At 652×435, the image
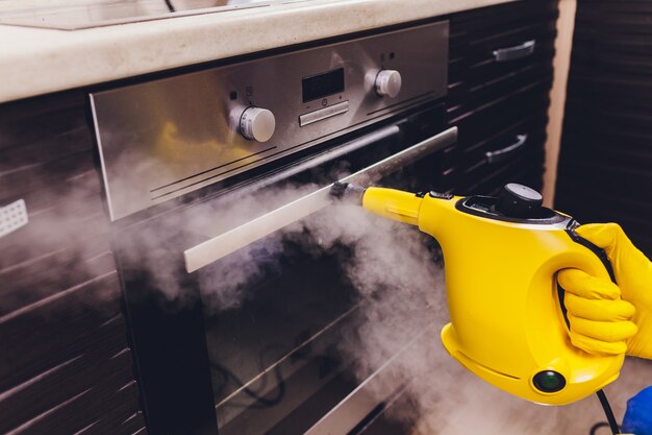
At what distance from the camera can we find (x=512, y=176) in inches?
58.0

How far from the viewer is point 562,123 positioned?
1.56m

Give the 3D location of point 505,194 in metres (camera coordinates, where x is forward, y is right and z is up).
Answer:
(0.70, 0.22, 0.03)

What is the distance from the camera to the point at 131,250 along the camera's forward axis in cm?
65

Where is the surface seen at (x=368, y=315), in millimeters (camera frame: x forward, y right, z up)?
(1073, 77, -180)

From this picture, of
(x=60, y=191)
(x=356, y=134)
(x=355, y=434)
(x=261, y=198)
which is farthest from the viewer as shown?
(x=355, y=434)

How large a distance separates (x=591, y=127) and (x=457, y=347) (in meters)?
0.95

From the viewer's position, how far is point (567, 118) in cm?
154

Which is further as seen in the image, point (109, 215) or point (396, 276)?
point (396, 276)

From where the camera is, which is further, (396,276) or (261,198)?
(396,276)

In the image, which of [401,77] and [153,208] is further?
[401,77]

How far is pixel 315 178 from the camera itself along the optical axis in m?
0.85

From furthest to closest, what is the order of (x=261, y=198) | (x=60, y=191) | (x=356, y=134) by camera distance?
(x=356, y=134) → (x=261, y=198) → (x=60, y=191)

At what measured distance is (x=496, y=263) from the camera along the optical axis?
0.70 meters

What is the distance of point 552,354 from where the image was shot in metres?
0.73

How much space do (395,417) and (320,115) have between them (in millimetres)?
680

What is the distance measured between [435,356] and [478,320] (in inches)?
23.2

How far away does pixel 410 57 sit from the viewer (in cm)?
99

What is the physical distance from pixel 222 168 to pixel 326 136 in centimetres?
20

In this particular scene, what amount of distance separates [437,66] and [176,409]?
72cm

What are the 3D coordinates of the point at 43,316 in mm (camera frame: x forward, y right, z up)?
(586, -284, -99)

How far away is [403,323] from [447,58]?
51cm

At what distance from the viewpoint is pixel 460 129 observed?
1.19 meters
